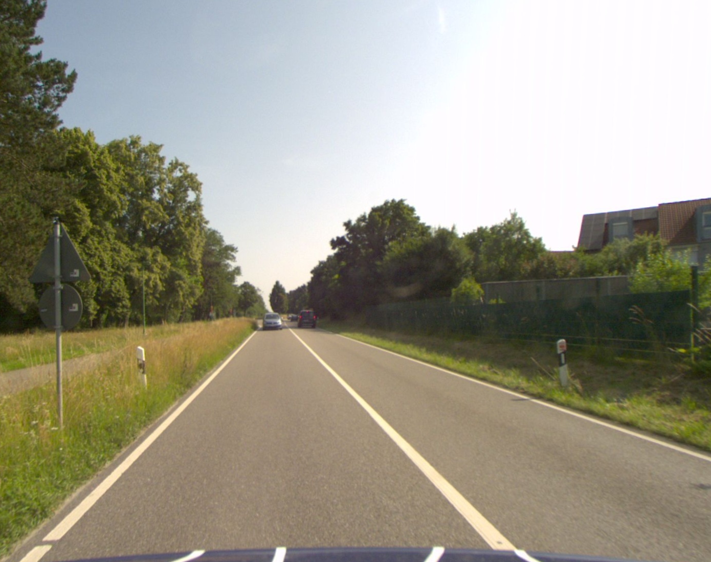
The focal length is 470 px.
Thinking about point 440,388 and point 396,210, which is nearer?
point 440,388

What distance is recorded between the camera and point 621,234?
4203 centimetres

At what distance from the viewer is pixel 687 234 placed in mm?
39636

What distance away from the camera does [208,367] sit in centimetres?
1201

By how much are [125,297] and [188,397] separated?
3134cm

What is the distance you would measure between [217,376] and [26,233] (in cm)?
1475

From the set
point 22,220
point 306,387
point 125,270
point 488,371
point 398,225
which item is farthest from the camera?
point 398,225

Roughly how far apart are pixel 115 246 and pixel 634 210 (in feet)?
149

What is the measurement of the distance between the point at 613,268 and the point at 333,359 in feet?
97.4

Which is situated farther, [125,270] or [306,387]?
[125,270]

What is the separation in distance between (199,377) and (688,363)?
992 centimetres

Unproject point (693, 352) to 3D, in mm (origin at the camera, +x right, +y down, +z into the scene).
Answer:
(6082, 1356, 9653)

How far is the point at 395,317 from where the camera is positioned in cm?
3031

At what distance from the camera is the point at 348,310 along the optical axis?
62.0m

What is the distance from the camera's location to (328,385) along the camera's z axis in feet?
33.6

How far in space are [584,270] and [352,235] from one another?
2723 cm

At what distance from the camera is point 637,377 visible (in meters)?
10.1

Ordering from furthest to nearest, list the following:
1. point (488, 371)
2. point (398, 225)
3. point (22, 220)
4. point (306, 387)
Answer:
point (398, 225), point (22, 220), point (488, 371), point (306, 387)

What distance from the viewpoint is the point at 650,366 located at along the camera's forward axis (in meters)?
10.2

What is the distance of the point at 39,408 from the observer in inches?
218

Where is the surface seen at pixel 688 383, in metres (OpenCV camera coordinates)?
(5.76, 1.87, 9.22)

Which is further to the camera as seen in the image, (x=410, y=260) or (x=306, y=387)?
(x=410, y=260)

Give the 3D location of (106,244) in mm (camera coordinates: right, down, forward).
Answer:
(-20792, -3066, 36115)
